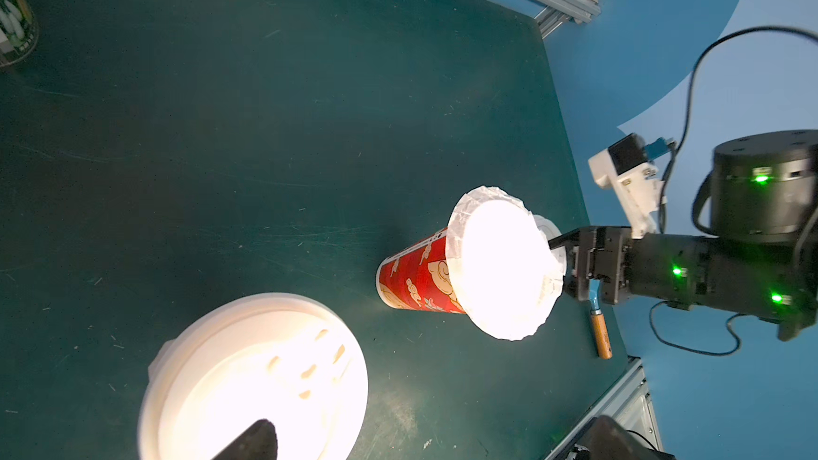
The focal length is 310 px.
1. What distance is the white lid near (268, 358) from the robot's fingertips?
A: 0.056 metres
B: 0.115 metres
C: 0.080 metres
C
